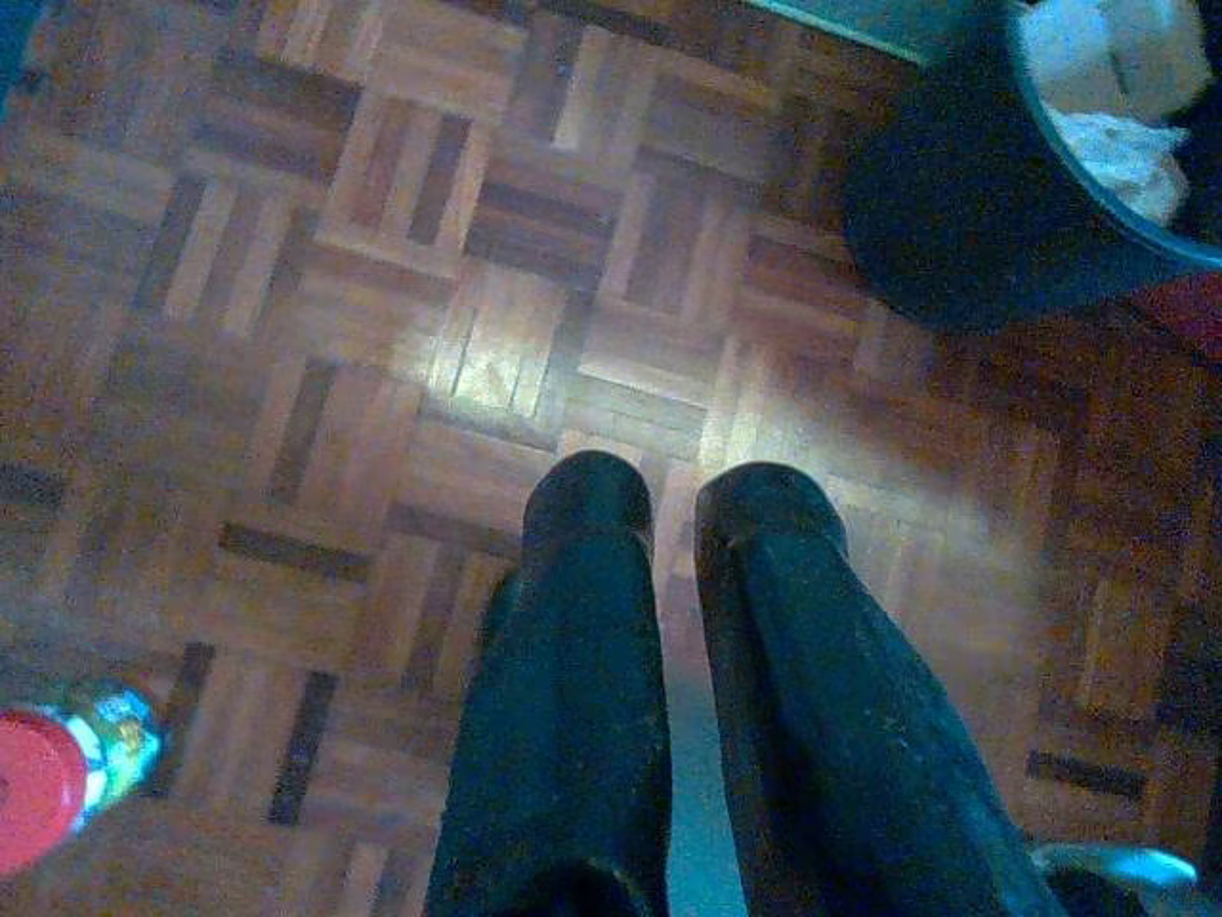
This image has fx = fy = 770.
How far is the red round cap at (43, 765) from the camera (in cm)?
45.0
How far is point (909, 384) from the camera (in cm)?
72.4
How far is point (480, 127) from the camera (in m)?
0.683
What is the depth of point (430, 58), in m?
0.682
